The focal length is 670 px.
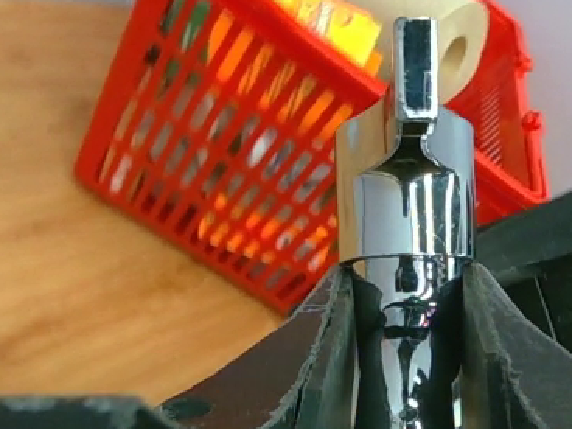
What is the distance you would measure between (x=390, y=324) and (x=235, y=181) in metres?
0.402

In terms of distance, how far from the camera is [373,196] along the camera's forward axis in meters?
0.124

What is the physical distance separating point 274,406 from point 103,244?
486 millimetres

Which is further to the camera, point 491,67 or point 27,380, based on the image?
point 491,67

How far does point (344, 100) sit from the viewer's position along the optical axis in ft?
1.416

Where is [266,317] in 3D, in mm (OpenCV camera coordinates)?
(-13, 87, 582)

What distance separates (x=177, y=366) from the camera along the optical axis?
50.5 centimetres

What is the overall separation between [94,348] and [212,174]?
0.144m

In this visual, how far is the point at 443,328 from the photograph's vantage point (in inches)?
4.72

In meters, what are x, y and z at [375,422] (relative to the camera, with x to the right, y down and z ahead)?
(0.016, 0.036, 0.117)

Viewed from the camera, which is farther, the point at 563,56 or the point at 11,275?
the point at 563,56

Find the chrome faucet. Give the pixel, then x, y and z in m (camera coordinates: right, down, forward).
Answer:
[409, 199], at (0.023, -0.003, 0.122)

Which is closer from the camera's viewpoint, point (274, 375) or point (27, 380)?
point (274, 375)

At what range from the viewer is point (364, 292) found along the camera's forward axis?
12.4 centimetres

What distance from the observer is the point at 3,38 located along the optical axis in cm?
64.5

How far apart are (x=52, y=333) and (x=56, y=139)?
0.622ft

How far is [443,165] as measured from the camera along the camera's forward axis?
12.3 centimetres

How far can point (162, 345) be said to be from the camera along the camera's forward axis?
509 mm
